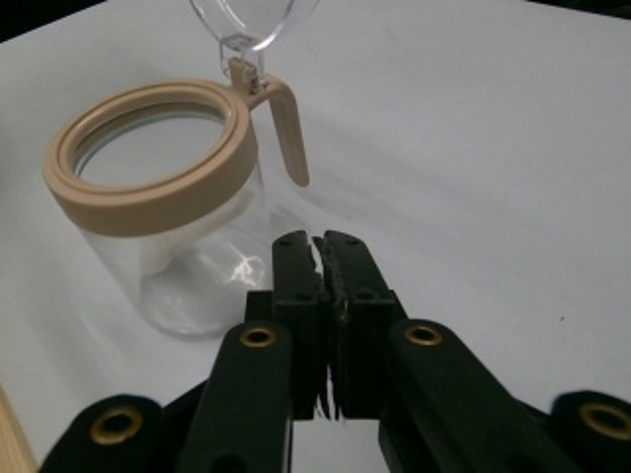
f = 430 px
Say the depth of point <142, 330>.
208mm from the camera.
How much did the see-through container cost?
Can't tell from the photo.
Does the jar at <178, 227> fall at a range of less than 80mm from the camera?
No.
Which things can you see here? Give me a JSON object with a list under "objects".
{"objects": ["clear container with a handle and an open lid", "robot gripper", "white surface"]}
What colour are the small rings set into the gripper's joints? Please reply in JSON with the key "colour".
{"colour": "gold"}
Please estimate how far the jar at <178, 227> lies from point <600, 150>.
Around 259mm, point to point.
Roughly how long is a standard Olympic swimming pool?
50 metres.
